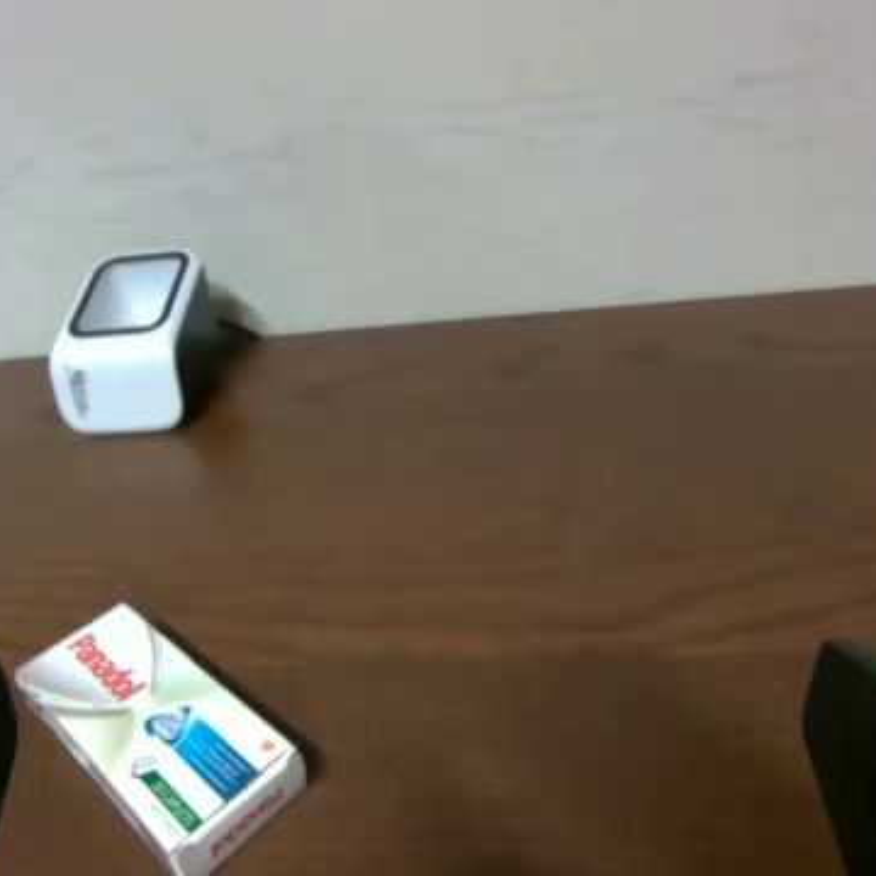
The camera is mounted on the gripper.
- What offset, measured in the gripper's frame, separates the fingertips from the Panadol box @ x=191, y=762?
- Left by 2.7 inches / down by 5.4 inches / forward by 4.8 inches.
